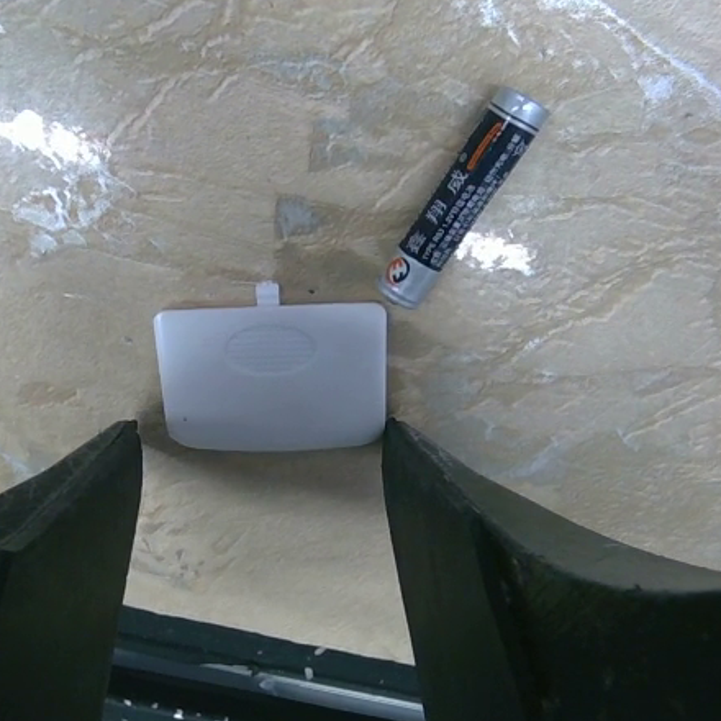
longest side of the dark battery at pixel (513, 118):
0.04 m
